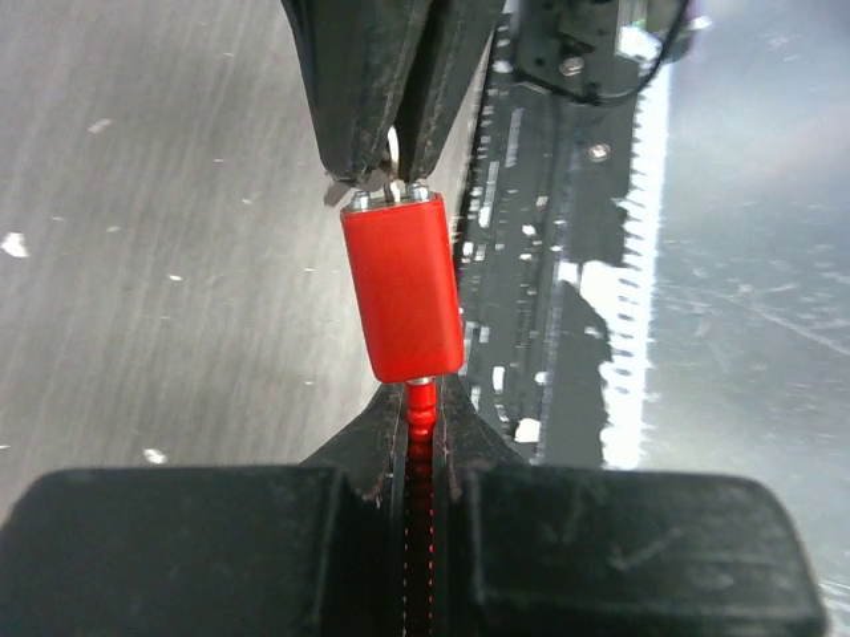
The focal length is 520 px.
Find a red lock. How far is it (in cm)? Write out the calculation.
Position in the image: (400, 251)
Edge pixels: (391, 203), (417, 377)
Apparent size = sqrt((417 - 391)**2 + (377 - 203)**2) = 176 px
True size ~ 3.0 cm
Depth = focal length * true size / apparent size = 520 * 3.0 / 176 = 8.9 cm
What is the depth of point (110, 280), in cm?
22.8
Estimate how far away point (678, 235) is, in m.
0.340
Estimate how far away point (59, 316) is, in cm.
21.9
